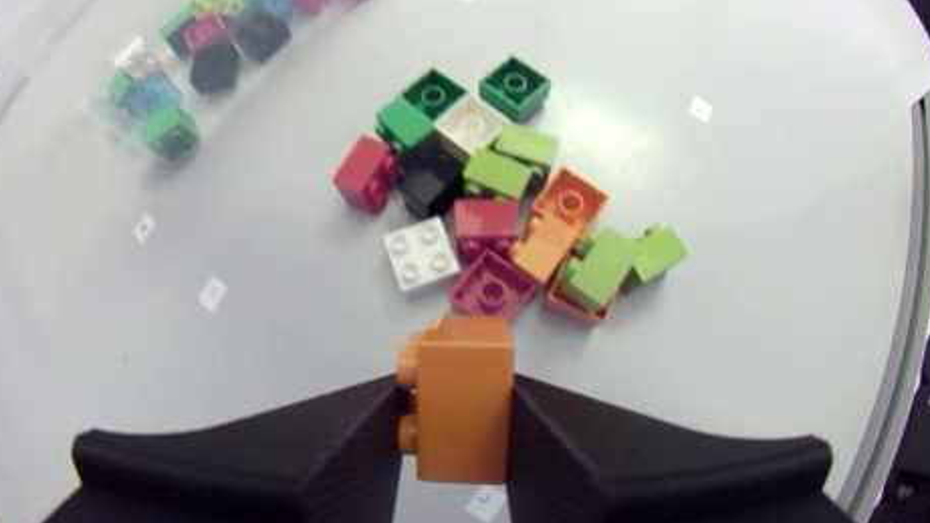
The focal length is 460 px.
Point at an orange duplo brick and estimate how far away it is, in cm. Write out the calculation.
Position in the image: (539, 253)
Opposite edges: (524, 271), (562, 221)
Apparent size = √((562 − 524)² + (271 − 221)²) = 63 px
Physical size ≈ 3.1 cm
Depth = focal length × physical size ÷ apparent size = 460 × 3.1 ÷ 63 = 22.6 cm
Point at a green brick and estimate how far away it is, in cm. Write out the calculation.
Position in the image: (598, 267)
Opposite edges: (575, 301), (619, 235)
Apparent size = √((619 − 575)² + (301 − 235)²) = 79 px
Physical size ≈ 3.5 cm
Depth = focal length × physical size ÷ apparent size = 460 × 3.5 ÷ 79 = 20.4 cm
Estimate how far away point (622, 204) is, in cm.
25.4
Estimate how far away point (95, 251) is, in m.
0.268
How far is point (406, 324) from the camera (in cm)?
24.2
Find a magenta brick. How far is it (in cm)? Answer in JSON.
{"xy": [495, 287], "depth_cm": 22.7}
